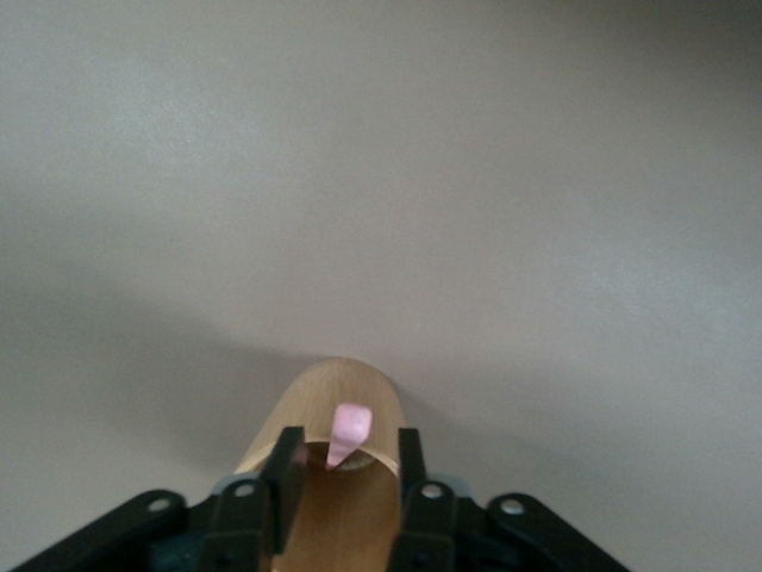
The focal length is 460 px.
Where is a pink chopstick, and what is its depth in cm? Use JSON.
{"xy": [348, 435], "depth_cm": 17.7}
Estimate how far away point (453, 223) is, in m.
0.297
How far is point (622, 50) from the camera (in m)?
0.290
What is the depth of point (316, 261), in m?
0.296
